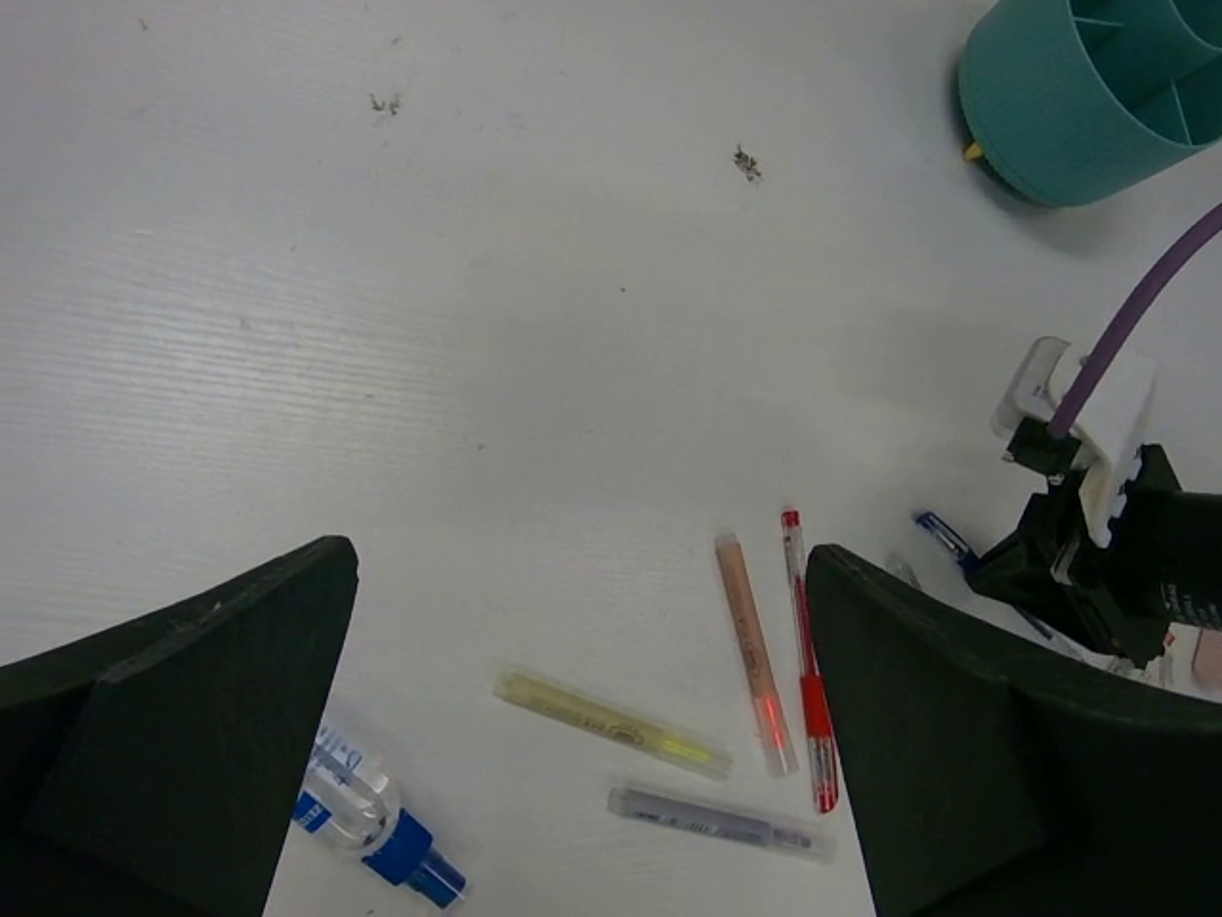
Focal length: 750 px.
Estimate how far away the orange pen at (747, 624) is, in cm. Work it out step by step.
Real size ≈ 12.0 cm
Opposite edges: (725, 535), (784, 774)
Size in the image = sqrt((784 - 725)^2 + (774 - 535)^2) = 246 px
Depth = focal length * real size / size in the image = 750 * 12.0 / 246 = 36.6 cm
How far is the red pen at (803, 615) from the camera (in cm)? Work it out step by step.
Real size ≈ 15.1 cm
Opposite edges: (790, 508), (829, 810)
Size in the image = sqrt((829 - 790)^2 + (810 - 508)^2) = 305 px
Depth = focal length * real size / size in the image = 750 * 15.1 / 305 = 37.1 cm
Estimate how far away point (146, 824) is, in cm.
8.3
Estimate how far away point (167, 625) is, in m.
0.096
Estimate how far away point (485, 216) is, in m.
0.361
